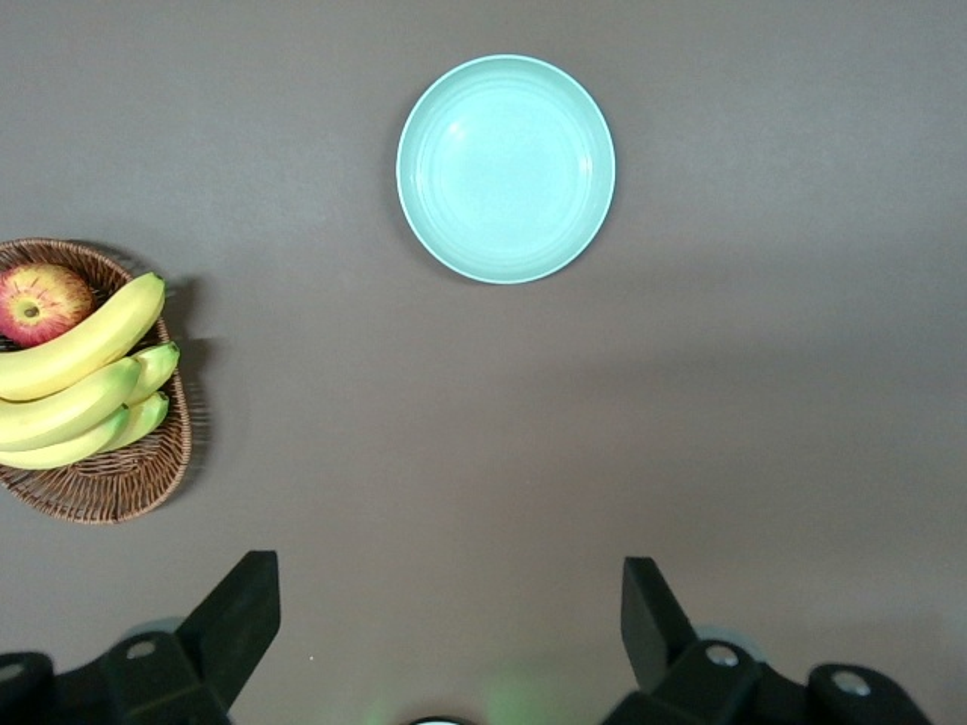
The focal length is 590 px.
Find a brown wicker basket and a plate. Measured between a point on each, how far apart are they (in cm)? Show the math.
Brown wicker basket: at (112, 487), depth ≈ 59.4 cm
Plate: at (505, 157), depth ≈ 54.4 cm
Difference across the image ≈ 51.1 cm
Depth difference = 59.4 - 54.4 = 5.0 cm
Total distance = sqrt(difference across the image^2 + depth difference^2) = sqrt(51.1^2 + 5.0^2) = 51.3 cm
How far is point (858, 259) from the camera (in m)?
0.59
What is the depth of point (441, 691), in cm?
68.2
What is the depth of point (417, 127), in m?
0.52
